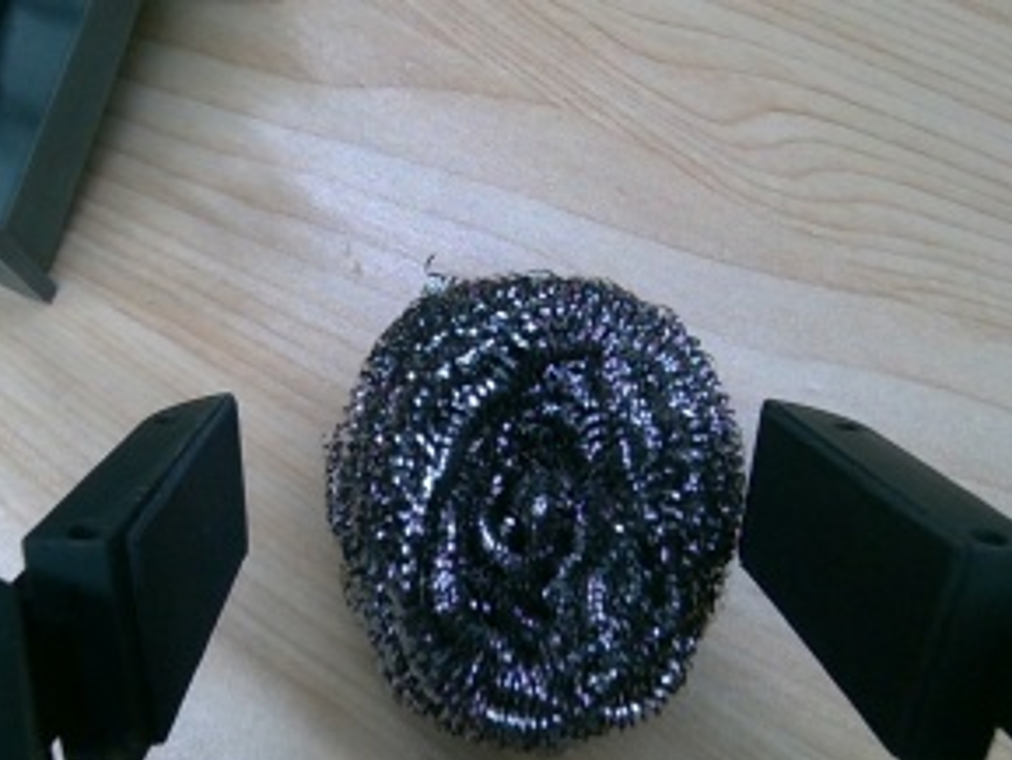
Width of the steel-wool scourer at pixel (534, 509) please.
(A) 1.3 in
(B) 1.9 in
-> B
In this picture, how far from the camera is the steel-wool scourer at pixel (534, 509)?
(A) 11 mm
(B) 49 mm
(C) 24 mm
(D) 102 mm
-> D
